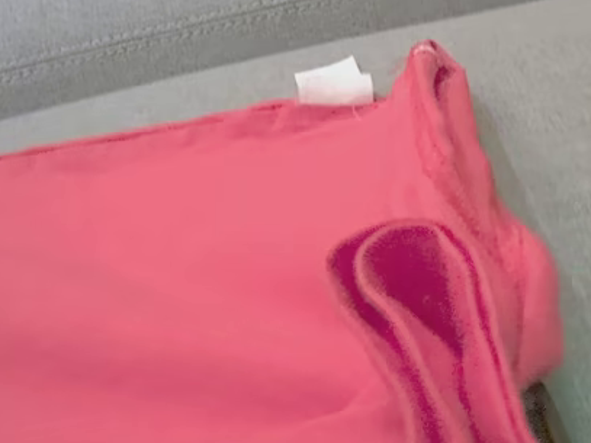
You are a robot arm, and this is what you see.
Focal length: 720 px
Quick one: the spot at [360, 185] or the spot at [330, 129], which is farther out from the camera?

The spot at [330, 129]

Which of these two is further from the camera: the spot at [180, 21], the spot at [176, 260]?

The spot at [180, 21]

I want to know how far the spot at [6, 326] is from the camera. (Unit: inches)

8.3 inches

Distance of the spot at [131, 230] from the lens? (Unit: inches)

9.4 inches

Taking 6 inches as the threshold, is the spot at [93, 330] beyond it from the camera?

Yep

